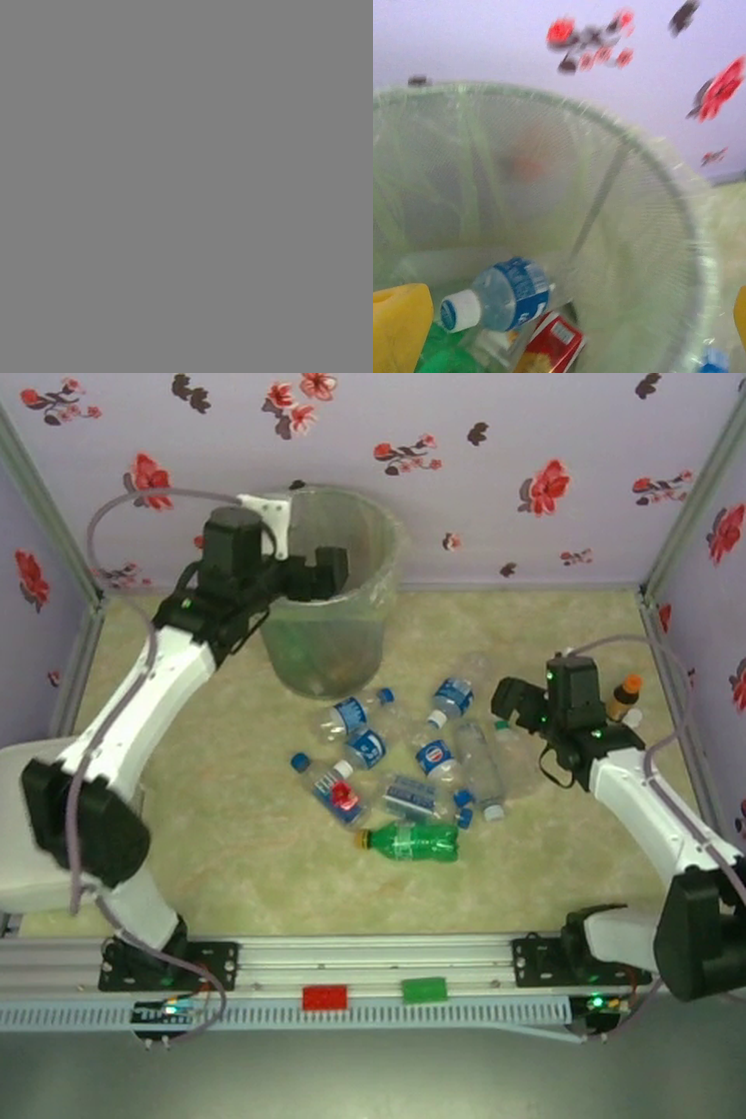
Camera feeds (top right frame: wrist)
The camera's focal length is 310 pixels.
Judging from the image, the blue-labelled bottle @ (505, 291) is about 0.10 meters long.
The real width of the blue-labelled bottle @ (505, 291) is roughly 0.06 meters.
